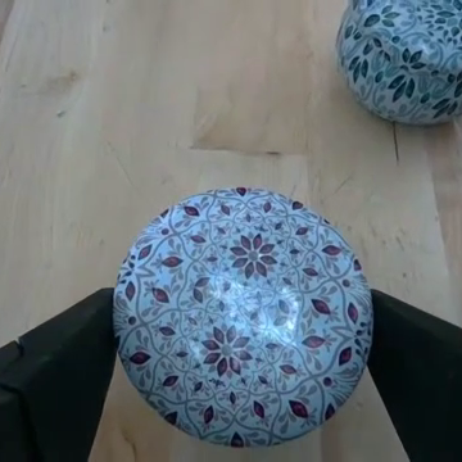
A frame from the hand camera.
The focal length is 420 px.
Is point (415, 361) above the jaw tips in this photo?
No

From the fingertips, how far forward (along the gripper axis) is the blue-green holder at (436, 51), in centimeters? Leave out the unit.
4.2

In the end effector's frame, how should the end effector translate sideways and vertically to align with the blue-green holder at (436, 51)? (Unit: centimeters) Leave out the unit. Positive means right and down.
6.2, -6.5

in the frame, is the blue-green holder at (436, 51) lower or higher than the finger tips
Higher

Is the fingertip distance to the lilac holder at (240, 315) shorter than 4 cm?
Yes

